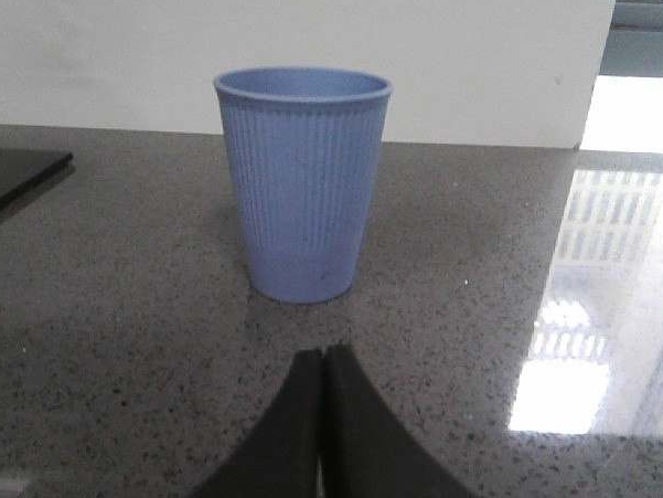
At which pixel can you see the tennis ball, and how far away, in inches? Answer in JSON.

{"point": null, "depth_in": null}

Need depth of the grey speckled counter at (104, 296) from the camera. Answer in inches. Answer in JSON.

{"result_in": 10.9}

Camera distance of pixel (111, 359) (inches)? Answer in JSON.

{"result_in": 9.2}

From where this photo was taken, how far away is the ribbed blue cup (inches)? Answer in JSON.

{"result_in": 9.3}

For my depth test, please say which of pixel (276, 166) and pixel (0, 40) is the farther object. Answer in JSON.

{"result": "pixel (0, 40)"}

